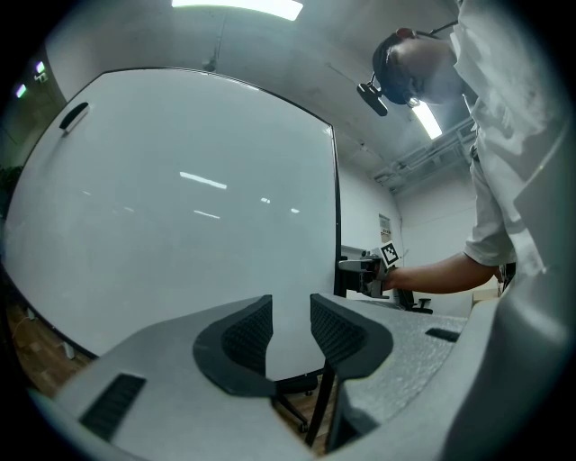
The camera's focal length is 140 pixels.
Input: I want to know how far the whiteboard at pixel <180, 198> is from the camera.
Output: 242 millimetres.
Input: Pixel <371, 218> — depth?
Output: 2195 millimetres.
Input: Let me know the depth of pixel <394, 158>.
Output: 2173 millimetres.
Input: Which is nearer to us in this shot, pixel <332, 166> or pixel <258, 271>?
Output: Pixel <258, 271>.
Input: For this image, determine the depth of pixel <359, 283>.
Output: 349 millimetres.
